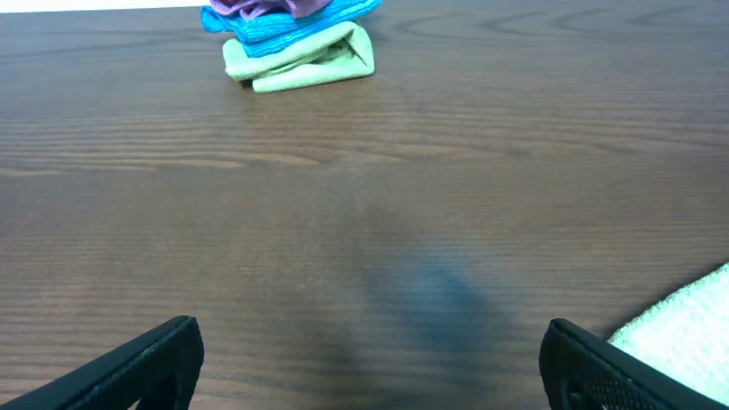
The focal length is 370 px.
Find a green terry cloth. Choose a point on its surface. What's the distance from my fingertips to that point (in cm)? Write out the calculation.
Where the fingertips would meet: pixel (363, 336), depth ≈ 9.5 cm
Green terry cloth: pixel (330, 57), depth ≈ 39.0 cm
Forward = object depth − fingertip depth = 39.0 − 9.5 = 29.5 cm
Right of the fingertips ≈ -3.7 cm
Down from the fingertips ≈ -19.0 cm
Total distance = √(forward² + right² + down²) = √(29.5² + (-3.7)² + (-19.0)²) = 35.3 cm
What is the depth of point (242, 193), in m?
0.296
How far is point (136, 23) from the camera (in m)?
0.516
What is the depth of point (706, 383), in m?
0.192
